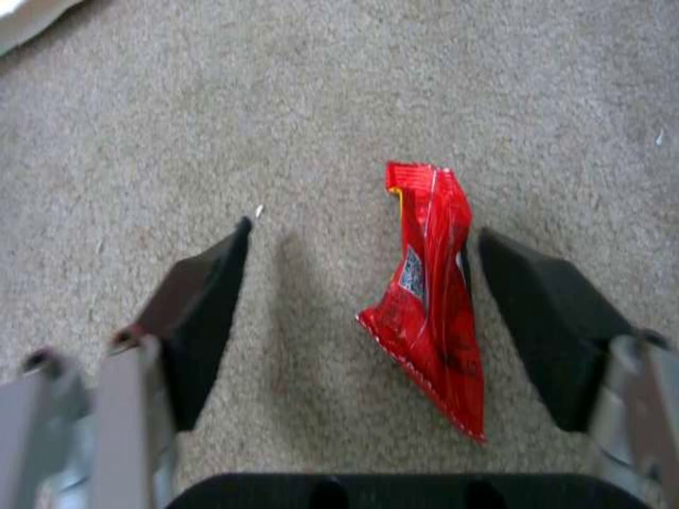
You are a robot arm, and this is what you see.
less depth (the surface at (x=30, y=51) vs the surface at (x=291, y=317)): surface at (x=291, y=317)
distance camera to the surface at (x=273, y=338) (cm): 14.4
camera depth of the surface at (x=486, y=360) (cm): 13.3
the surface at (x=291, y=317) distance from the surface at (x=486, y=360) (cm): 7.9
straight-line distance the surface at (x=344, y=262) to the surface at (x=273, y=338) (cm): 3.8
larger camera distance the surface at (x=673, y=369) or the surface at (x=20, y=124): surface at (x=20, y=124)
